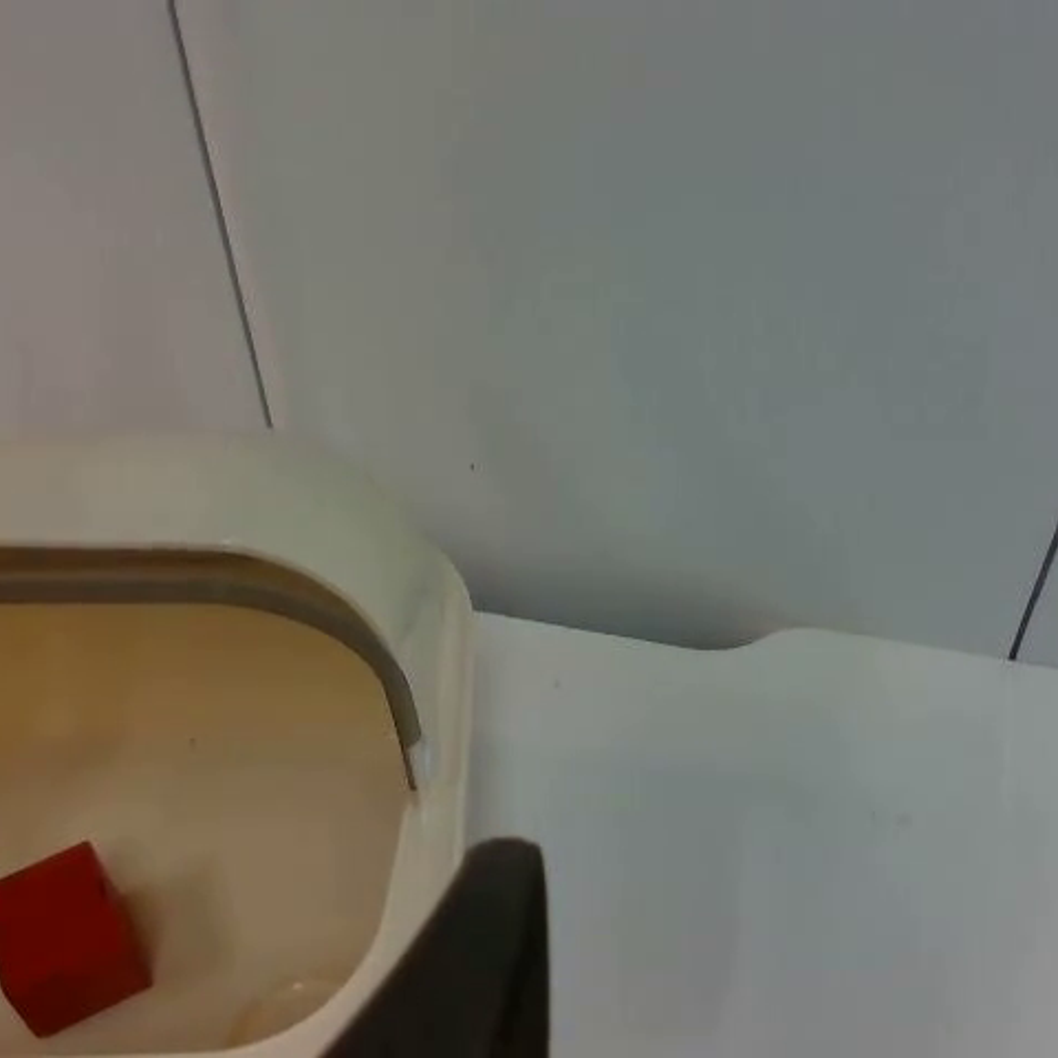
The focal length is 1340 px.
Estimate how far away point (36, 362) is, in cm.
70.7
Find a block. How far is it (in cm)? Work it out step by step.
Position in the image: (60, 937)
Edge pixels: (26, 867), (96, 1015)
Apparent size = sqrt((96 - 26)^2 + (1015 - 867)^2) = 164 px
Real size: about 6.8 cm
Distance from the camera = focal length * real size / apparent size = 1340 * 6.8 / 164 = 55.6 cm
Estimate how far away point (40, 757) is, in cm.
66.0
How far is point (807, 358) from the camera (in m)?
0.60
